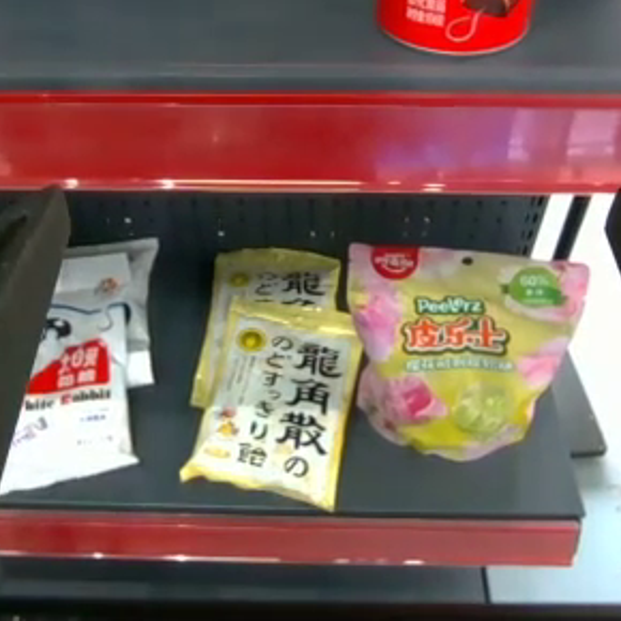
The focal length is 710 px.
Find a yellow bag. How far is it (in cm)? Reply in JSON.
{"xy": [270, 437], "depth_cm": 60.8}
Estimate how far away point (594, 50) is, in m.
0.28
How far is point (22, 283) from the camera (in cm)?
10.6
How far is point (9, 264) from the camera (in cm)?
10.4
